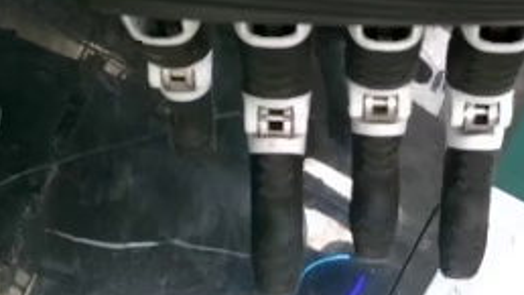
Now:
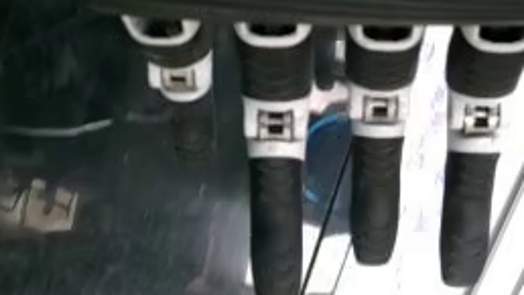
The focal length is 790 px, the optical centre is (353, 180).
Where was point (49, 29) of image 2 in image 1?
[113, 144]
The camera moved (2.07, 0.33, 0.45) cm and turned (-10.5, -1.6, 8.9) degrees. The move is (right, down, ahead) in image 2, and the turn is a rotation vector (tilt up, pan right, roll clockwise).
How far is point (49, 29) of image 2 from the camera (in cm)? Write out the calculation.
In image 1: (113, 144)
Lens distortion: too large to triangulate
Depth by eye ≈ 21.8 cm
